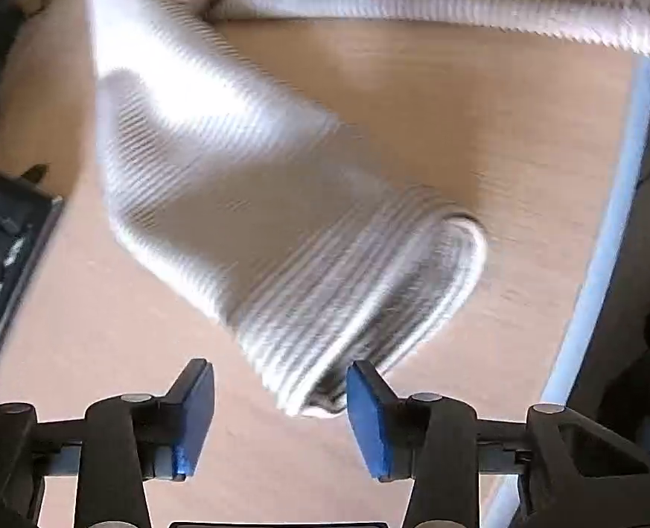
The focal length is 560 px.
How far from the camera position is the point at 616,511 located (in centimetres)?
6.3

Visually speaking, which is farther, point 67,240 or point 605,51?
point 67,240

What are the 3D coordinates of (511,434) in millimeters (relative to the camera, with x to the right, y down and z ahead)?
(34, 31, 93)

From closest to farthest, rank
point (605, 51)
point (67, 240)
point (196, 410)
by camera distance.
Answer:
1. point (196, 410)
2. point (605, 51)
3. point (67, 240)

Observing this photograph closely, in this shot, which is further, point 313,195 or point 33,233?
point 33,233

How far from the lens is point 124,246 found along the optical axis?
0.24 metres

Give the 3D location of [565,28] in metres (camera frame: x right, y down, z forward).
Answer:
(0.093, -0.087, 0.182)

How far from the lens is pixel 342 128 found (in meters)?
0.21

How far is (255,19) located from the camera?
260mm

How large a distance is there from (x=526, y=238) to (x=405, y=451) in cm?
9.5

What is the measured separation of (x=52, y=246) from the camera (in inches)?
10.64

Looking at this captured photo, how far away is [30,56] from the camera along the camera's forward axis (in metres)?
0.38

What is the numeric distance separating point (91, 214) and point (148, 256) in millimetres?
62

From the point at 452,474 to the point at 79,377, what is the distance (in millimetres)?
198

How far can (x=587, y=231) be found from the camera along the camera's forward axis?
16.0cm

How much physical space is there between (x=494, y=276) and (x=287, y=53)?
0.14m

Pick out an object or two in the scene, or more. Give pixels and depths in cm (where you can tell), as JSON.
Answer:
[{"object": "wooden desk", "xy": [394, 105], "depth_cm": 20.6}, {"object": "sleeve", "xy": [349, 299]}]

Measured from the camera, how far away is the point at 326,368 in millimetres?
173
